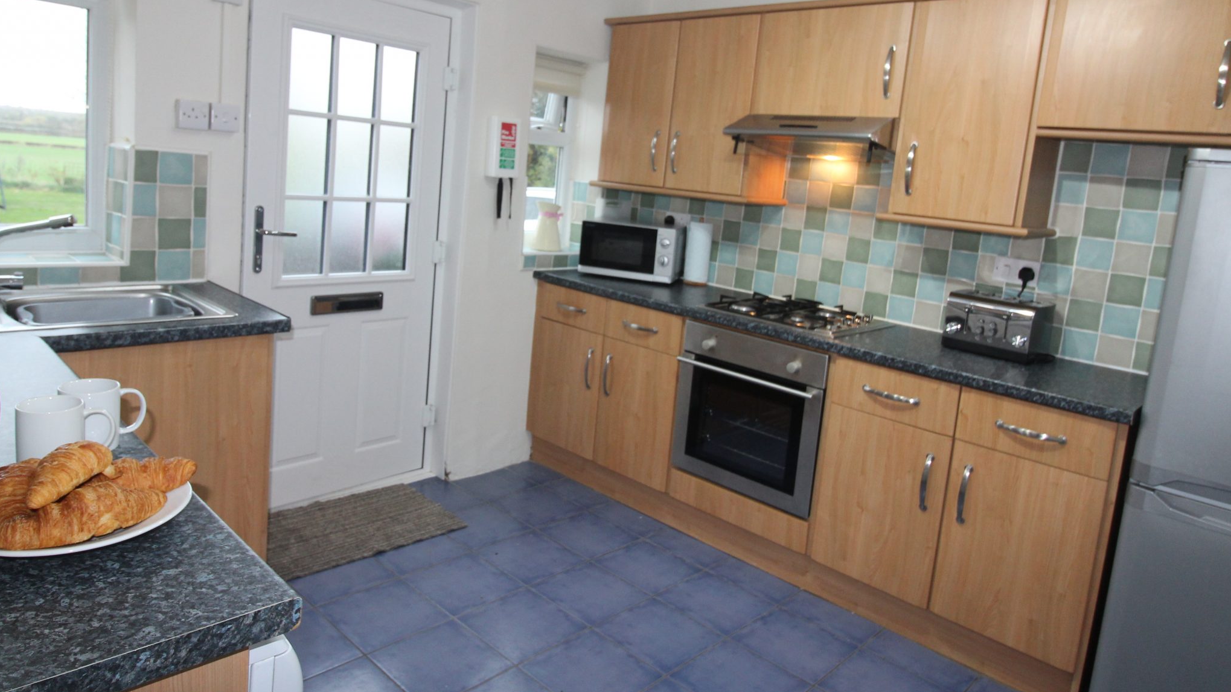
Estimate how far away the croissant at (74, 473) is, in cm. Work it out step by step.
Endpoints: (25, 501), (111, 450)
Actual span ~ 12.3 cm
Apparent span = sqrt((111 - 25)**2 + (501 - 450)**2) = 100 px
Focal length ~ 780 px
Depth = focal length * actual span / apparent span = 780 * 12.3 / 100 = 95.9 cm
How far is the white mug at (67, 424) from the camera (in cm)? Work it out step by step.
Endpoints: (15, 440), (118, 425)
Actual span ~ 14.5 cm
Apparent span = sqrt((118 - 15)**2 + (440 - 425)**2) = 104 px
Depth = focal length * actual span / apparent span = 780 * 14.5 / 104 = 108.8 cm
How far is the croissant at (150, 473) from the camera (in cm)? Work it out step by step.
Endpoints: (104, 473), (195, 472)
Actual span ~ 12.3 cm
Apparent span = sqrt((195 - 104)**2 + (473 - 472)**2) = 91 px
Depth = focal length * actual span / apparent span = 780 * 12.3 / 91 = 105.4 cm
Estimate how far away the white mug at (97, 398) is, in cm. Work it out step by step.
Endpoints: (62, 392), (142, 393)
Actual span ~ 12.5 cm
Apparent span = sqrt((142 - 62)**2 + (393 - 392)**2) = 80 px
Depth = focal length * actual span / apparent span = 780 * 12.5 / 80 = 121.9 cm
